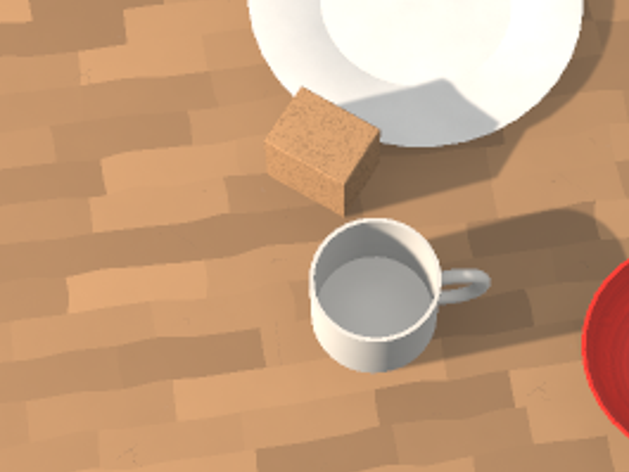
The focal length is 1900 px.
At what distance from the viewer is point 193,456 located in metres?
1.343

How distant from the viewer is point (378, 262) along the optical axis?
1.386m

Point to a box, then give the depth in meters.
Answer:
[321,150], 1.351 meters

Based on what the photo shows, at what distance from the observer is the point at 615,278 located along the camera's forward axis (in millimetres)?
1338

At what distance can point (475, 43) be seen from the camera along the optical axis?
1445 millimetres

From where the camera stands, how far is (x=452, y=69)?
1.438 metres

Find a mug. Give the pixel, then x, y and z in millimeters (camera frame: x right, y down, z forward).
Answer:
(380, 292), at (48, 41, 1377)
